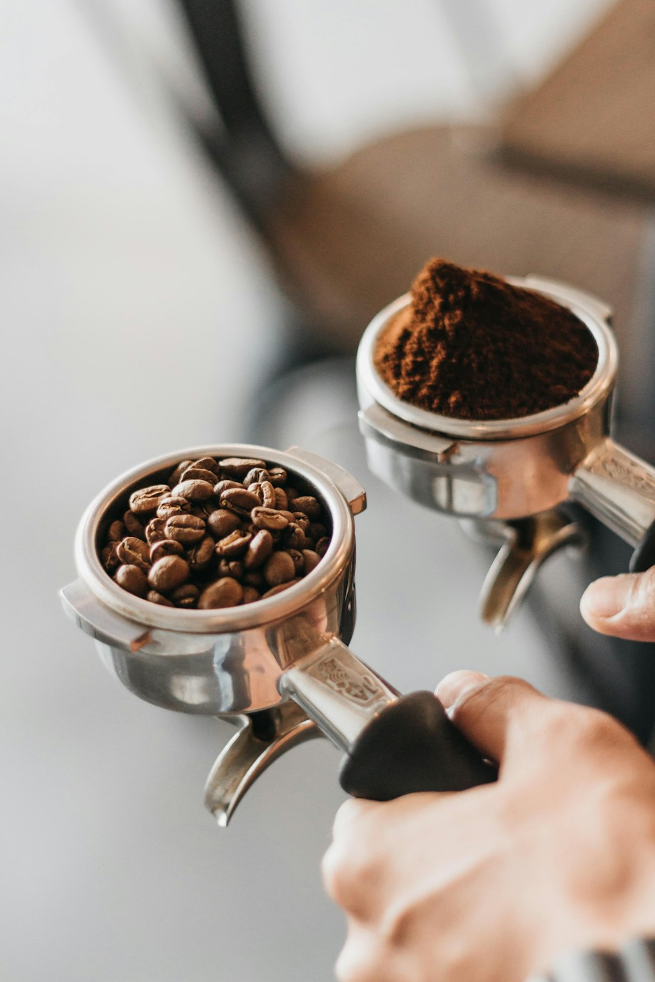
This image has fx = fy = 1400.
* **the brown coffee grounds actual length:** 2 in.
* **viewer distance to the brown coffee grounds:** 15 in.
